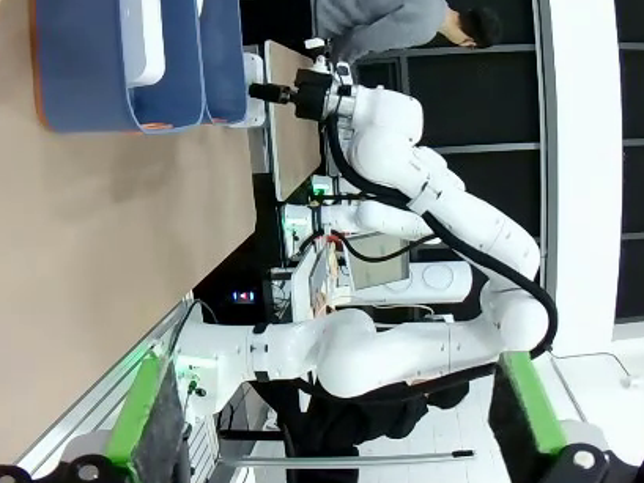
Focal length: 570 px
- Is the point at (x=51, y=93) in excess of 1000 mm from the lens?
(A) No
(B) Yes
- (A)
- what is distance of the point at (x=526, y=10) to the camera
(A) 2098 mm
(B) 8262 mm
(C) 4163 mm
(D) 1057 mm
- (C)
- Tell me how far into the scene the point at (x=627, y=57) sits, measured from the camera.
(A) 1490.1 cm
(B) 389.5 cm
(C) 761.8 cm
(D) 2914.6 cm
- (B)
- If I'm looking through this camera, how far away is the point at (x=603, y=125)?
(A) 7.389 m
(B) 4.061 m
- (B)
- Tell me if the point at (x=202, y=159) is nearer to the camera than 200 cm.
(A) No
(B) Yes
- (B)
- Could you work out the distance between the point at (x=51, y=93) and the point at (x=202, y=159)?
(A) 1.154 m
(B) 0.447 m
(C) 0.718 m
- (B)
